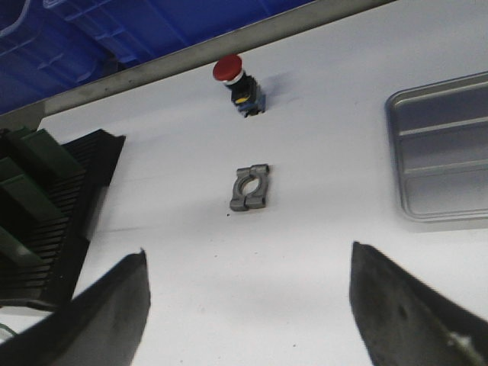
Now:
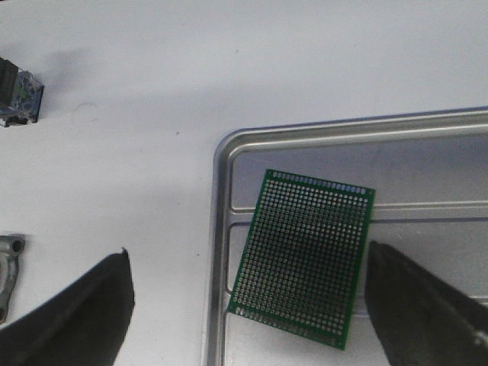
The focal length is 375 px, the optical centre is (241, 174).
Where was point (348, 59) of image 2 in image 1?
[463, 48]
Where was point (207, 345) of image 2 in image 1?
[396, 197]
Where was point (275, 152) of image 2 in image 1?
[424, 100]
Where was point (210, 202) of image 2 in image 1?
[385, 132]
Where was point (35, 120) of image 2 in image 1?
[263, 111]
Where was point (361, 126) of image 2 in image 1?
[478, 77]
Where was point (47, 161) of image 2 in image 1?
[275, 129]
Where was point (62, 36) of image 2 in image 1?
[271, 68]
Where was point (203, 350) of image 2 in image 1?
[395, 200]
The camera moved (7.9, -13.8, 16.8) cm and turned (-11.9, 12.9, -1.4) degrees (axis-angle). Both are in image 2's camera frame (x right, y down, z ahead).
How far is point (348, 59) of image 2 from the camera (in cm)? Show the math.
Match in image 1: (463, 48)
Lens distortion: small
Without the rotation = (463, 48) rotated by (11.9, -12.9, 1.4) degrees = (379, -23)
Shift in y = -23 - 59 = -82 px
Pixels from centre = -23 - 174 = -197 px
Depth = (focal length * move down - pixels from centre * move ahead) / shift = (375 * (-13.8) - (-197) * 16.8) / (-82) = (-5175 - (-3309.6)) / (-82) = -1865.4 / (-82) = 22.7 cm
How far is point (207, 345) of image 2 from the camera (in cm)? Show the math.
Match in image 1: (396, 197)
Lens distortion: small
Without the rotation = (396, 197) rotated by (11.9, -12.9, 1.4) degrees = (305, 122)
Shift in y = 122 - 345 = -223 px
Pixels from centre = 122 - 174 = -52 px
Depth = (focal length * move down - pixels from centre * move ahead) / shift = (375 * (-13.8) - (-52) * 16.8) / (-223) = (-5175 - (-873.6)) / (-223) = -4301.4 / (-223) = 19.3 cm
